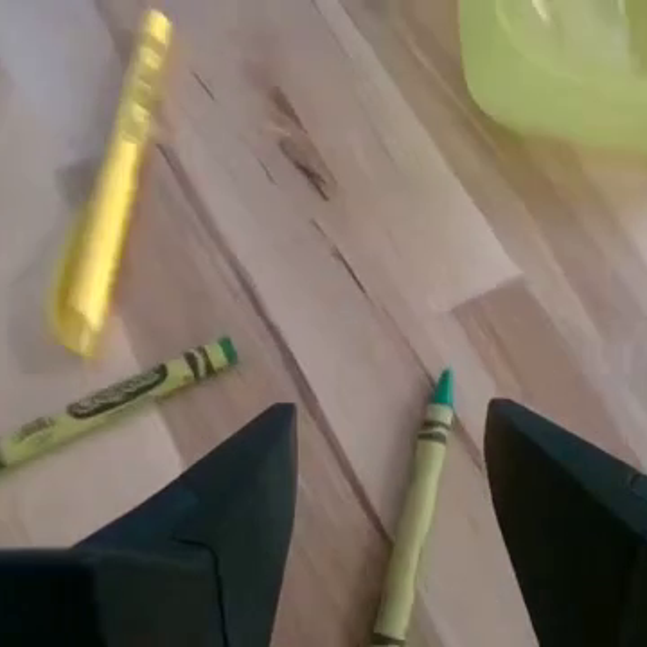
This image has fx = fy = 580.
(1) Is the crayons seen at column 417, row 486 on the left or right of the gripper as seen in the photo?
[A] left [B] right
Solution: [B]
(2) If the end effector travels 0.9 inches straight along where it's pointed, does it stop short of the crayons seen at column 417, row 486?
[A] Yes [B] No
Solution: [A]
